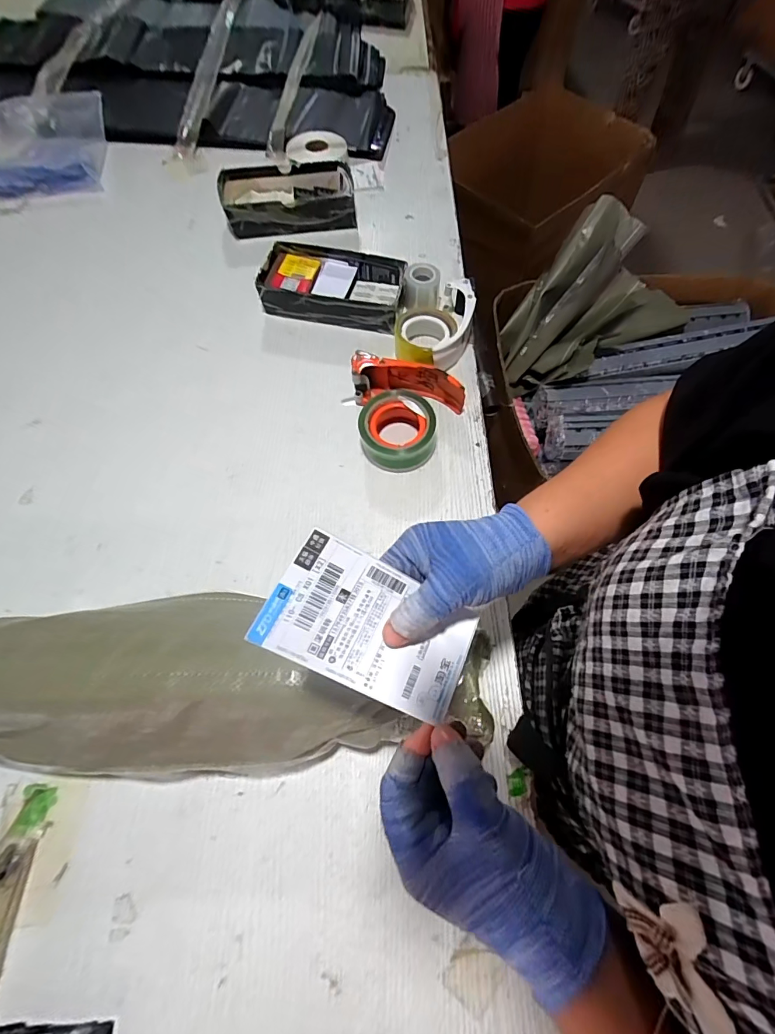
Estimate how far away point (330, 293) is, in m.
0.663
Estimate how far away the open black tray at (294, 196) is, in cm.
77.0
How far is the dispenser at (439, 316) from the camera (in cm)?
65.5
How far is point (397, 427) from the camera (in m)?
0.544
